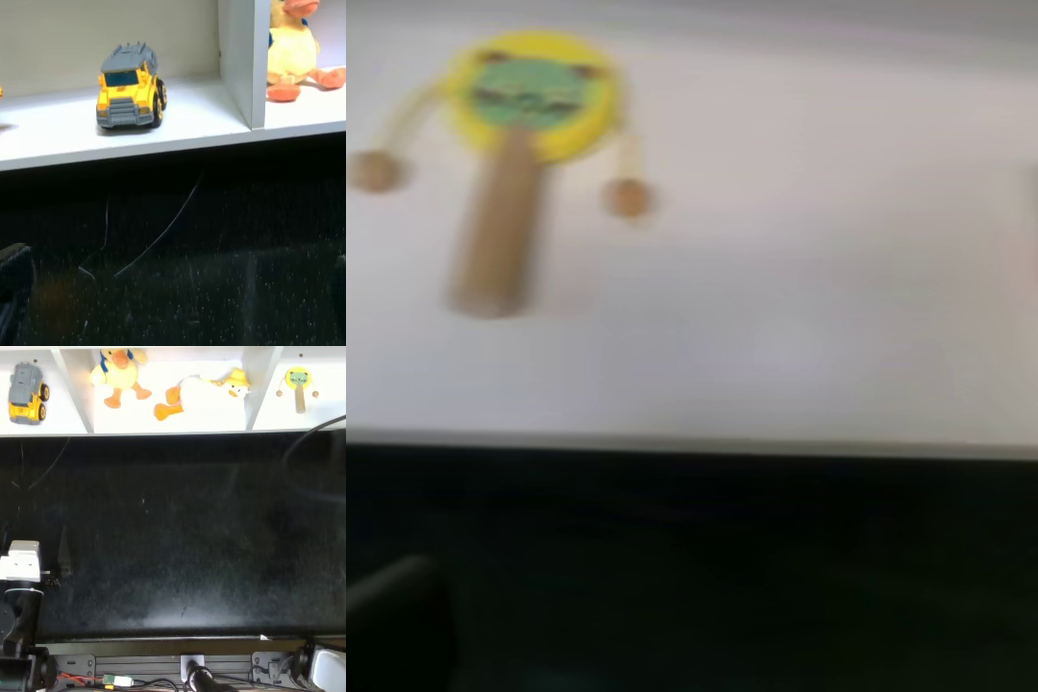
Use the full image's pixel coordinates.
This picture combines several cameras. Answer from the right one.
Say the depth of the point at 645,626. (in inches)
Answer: 10.6 inches.
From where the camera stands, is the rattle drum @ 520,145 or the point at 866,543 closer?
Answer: The rattle drum @ 520,145.
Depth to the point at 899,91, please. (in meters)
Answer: 0.253 meters.
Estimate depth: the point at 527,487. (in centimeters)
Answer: 28.4 centimeters.
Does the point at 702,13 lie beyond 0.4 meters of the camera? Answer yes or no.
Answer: No.
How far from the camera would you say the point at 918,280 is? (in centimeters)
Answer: 22.5 centimeters.
